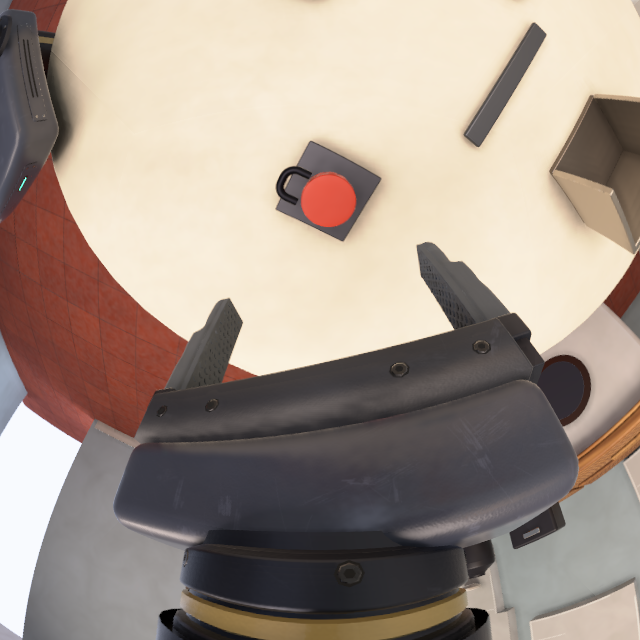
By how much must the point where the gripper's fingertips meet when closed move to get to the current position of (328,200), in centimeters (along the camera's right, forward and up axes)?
(0.6, 8.7, 9.2)

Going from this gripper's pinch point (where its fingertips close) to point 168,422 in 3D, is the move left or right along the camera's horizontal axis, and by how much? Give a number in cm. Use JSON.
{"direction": "left", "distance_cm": 4.6}

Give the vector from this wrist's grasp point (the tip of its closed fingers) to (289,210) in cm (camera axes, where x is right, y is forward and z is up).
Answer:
(-3.7, 14.2, 10.5)

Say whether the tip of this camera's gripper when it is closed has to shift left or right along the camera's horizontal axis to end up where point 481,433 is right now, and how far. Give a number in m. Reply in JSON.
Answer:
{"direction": "right", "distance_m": 0.027}

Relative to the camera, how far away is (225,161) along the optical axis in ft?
0.902

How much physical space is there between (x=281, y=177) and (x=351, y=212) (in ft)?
0.242

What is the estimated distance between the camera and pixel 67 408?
2112mm

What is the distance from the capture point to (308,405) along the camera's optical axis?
0.061 metres

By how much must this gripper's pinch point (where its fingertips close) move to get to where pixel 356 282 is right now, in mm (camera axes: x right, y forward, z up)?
(48, 216, 31)

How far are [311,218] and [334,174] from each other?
4.8cm

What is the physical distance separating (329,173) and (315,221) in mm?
49

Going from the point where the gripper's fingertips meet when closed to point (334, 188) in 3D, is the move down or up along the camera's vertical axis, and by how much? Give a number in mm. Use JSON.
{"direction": "up", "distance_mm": 102}

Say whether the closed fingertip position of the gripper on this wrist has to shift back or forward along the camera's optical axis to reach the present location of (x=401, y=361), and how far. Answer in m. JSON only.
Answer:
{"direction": "back", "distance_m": 0.092}

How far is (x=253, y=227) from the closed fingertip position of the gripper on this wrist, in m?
0.214

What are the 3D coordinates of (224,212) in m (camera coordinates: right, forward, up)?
(-0.119, 0.313, 0.134)

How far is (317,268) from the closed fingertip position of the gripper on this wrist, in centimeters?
21.0

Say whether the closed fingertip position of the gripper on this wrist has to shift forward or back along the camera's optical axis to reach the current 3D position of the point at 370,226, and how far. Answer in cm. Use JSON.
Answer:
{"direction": "forward", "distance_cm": 16.9}

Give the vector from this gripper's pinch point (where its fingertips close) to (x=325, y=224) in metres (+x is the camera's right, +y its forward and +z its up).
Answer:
(0.004, 0.101, 0.073)

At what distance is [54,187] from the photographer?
853 millimetres

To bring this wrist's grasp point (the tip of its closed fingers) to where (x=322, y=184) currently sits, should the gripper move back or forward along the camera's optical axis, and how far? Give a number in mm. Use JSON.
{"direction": "forward", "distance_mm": 78}
